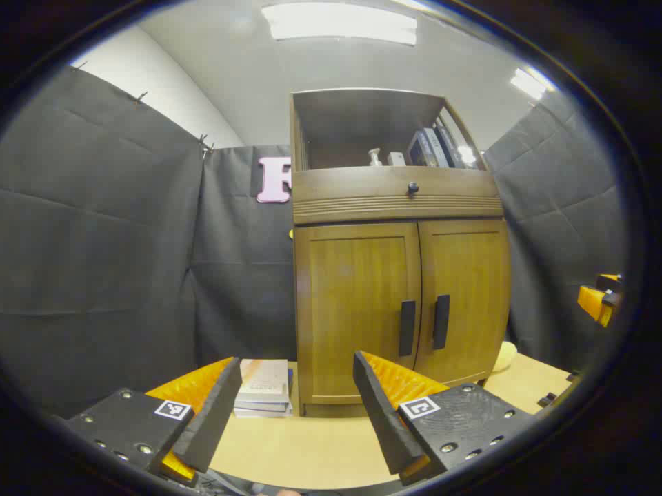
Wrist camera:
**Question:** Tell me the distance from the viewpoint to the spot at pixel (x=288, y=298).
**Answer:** 1103 mm.

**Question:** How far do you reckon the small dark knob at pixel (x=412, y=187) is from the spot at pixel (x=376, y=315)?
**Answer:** Around 369 mm, point to point.

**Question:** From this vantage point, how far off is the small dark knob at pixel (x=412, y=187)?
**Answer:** Looks like 517 mm.

